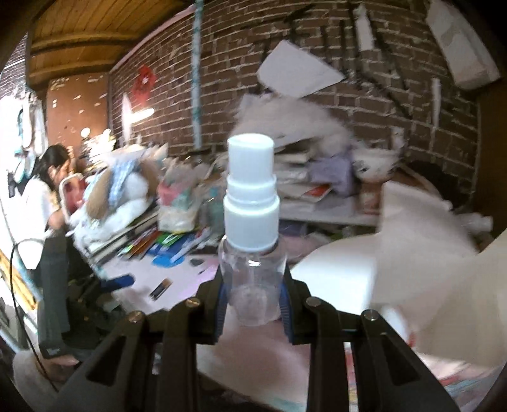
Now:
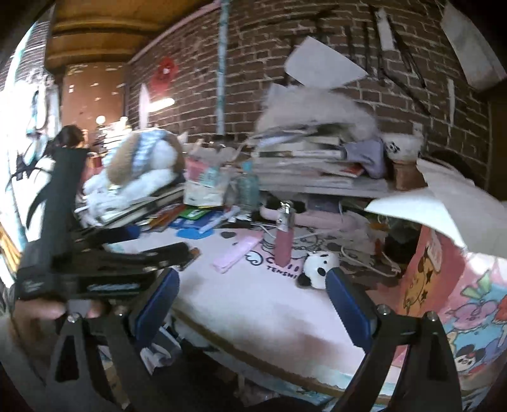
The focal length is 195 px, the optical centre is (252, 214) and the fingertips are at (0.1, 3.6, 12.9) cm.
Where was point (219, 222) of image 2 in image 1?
[189, 249]
